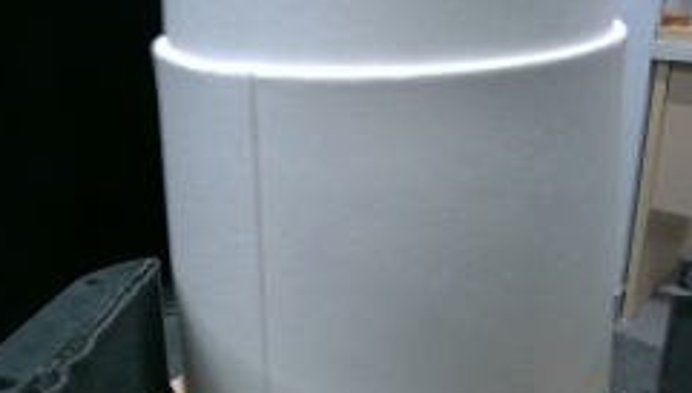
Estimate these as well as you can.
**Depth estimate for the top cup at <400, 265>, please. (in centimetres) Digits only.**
8.0

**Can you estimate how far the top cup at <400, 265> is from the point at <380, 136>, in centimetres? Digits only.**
1.7

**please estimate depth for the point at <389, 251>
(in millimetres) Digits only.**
79

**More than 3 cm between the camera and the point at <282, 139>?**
yes

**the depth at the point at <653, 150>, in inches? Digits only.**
56.9

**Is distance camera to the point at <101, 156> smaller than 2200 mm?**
yes

